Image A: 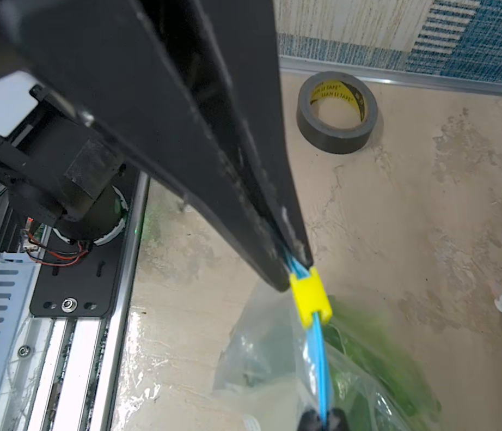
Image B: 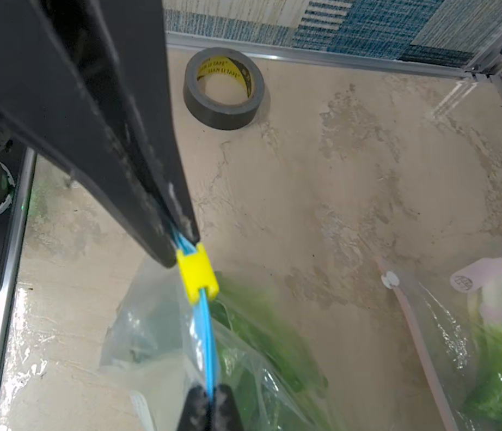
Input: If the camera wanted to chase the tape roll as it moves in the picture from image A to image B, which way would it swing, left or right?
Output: Left.
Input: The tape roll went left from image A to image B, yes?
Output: Yes.
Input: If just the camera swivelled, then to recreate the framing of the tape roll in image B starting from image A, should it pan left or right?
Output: Right.
